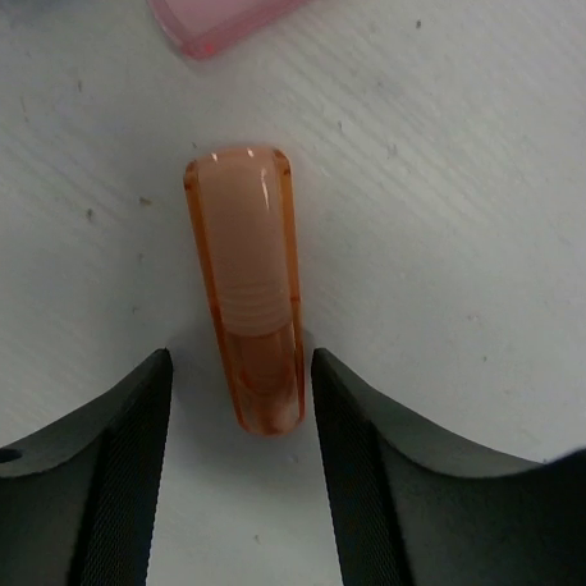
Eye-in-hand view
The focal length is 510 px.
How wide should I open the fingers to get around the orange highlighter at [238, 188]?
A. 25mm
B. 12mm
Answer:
A
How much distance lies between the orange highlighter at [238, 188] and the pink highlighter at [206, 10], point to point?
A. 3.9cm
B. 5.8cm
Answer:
A
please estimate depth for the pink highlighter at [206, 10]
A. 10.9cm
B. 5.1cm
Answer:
A
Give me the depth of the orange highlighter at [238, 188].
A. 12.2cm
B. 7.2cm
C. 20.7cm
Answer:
A
